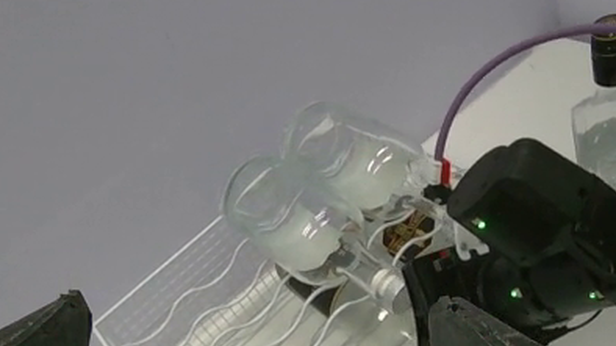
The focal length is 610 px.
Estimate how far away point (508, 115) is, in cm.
84.2
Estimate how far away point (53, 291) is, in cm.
67.0
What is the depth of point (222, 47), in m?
0.655
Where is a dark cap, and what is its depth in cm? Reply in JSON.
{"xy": [615, 50], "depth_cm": 44.5}
